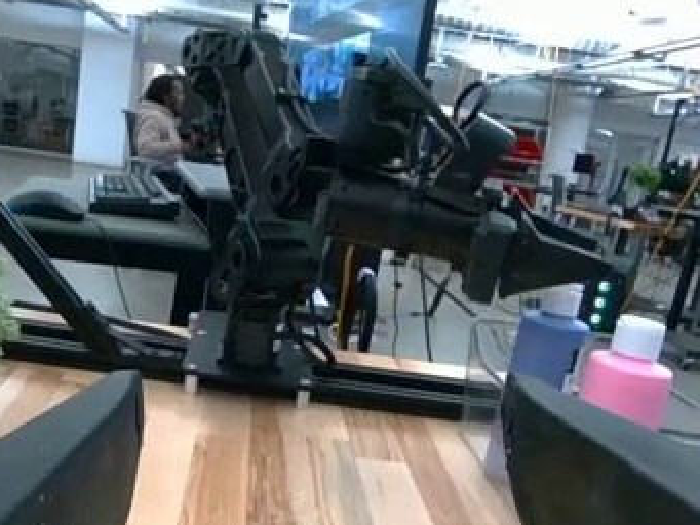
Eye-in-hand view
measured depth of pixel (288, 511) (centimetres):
44.8
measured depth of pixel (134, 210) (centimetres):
109.2
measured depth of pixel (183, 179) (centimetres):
122.5
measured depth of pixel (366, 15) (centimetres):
109.7
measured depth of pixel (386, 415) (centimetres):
64.5
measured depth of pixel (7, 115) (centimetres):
445.7
